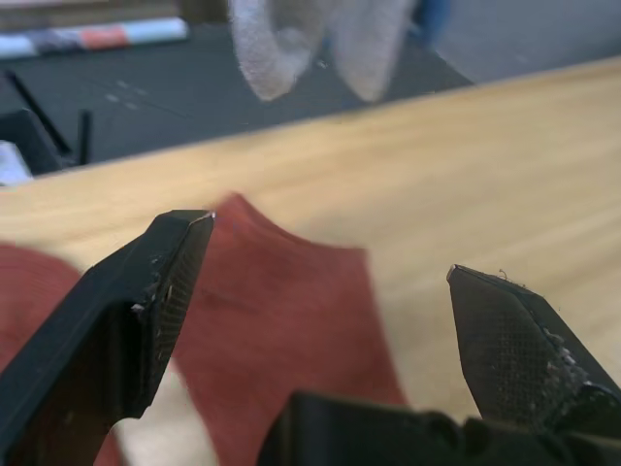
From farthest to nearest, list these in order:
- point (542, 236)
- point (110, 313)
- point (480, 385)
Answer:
point (542, 236) > point (480, 385) > point (110, 313)

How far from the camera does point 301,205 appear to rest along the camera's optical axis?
8.87 inches

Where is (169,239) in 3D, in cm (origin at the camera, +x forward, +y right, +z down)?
(7.5, -2.7, 0.1)

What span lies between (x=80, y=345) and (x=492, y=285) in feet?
0.264

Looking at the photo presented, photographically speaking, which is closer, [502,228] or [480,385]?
[480,385]

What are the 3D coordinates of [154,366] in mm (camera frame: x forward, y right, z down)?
(67, -27, 23)

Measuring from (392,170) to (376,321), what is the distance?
3.66 inches

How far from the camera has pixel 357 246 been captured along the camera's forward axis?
215 mm

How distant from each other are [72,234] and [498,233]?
0.760 feet

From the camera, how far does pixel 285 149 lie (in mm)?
241

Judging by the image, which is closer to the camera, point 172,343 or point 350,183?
point 172,343

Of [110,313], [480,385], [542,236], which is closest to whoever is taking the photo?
[110,313]

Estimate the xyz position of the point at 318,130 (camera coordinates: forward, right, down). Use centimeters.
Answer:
(24.6, 0.7, -6.6)

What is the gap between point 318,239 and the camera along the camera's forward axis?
21.6cm

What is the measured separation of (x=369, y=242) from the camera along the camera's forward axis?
0.215 meters

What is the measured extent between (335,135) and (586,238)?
0.522ft

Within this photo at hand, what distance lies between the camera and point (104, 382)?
0.061 meters

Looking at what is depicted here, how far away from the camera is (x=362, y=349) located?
18.8cm

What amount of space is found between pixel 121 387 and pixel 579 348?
0.263 ft

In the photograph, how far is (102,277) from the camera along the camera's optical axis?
0.065 m

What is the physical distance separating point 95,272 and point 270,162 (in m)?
0.178

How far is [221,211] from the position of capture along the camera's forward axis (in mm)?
211

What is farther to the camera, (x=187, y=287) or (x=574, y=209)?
(x=574, y=209)
